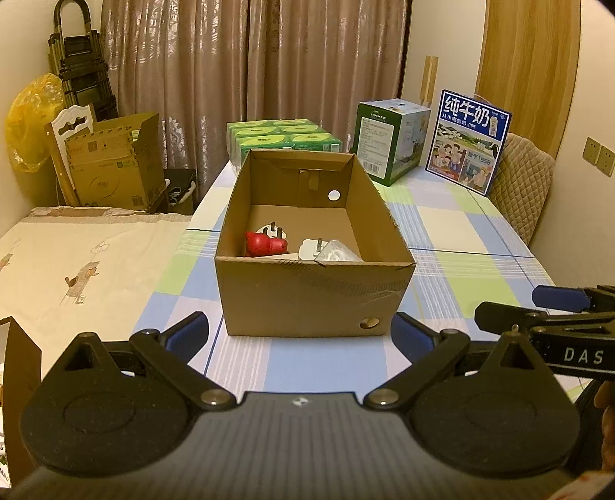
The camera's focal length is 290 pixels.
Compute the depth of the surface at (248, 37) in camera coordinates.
Roughly 127.8 cm.
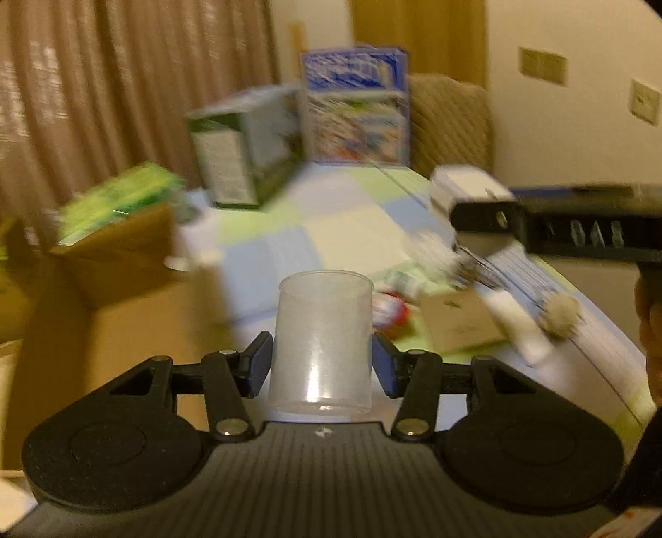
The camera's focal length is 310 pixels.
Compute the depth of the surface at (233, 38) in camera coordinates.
Roughly 114.0 cm.
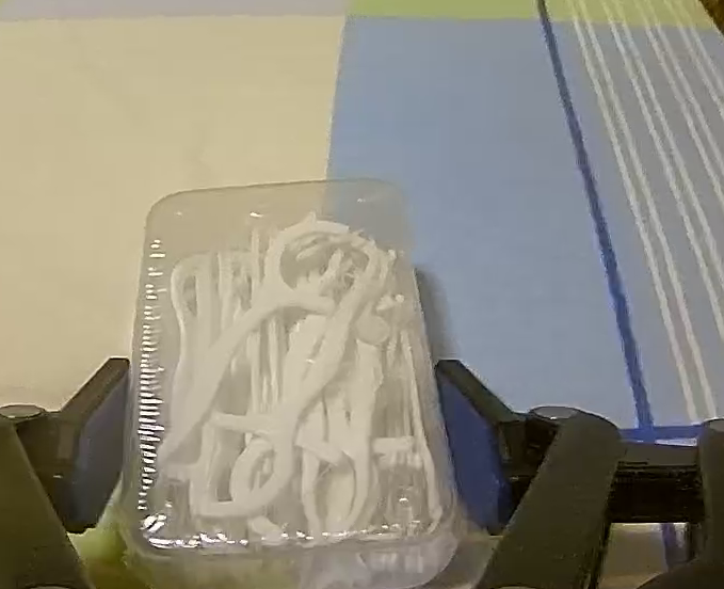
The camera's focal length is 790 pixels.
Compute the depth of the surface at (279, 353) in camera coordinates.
Roughly 13.6 cm.
